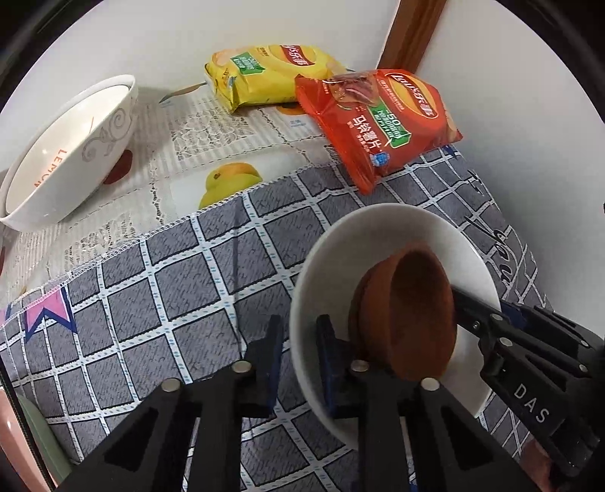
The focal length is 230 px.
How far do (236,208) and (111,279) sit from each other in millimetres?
105

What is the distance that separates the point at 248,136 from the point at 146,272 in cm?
14.9

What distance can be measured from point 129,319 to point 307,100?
0.710 feet

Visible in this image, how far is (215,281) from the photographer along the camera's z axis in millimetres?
136

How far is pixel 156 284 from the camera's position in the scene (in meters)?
0.13

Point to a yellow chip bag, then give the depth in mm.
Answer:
(269, 76), 174 mm

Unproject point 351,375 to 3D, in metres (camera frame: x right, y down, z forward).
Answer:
(0.018, 0.038, 0.072)

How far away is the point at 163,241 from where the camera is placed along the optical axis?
0.14m

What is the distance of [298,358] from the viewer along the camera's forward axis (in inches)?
3.07

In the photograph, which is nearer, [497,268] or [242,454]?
[242,454]

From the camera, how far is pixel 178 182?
0.514 feet

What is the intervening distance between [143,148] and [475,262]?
11.50 inches

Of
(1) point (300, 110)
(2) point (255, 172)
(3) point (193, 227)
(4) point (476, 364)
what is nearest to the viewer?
(4) point (476, 364)

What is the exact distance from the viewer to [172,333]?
12.1 centimetres

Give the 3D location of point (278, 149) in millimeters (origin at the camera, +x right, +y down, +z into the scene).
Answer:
(-18, -99, 185)

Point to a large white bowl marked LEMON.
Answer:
(68, 151)

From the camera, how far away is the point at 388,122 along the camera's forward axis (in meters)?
0.15

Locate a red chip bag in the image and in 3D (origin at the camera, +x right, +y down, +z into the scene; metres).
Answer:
[378,125], at (0.062, -0.108, 0.152)

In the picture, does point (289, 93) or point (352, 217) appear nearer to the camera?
point (352, 217)

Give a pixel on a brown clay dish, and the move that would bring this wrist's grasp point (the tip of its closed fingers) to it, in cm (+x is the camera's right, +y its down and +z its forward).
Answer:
(412, 314), offset (6.2, -0.7, -1.7)

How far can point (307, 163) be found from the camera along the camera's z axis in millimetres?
177
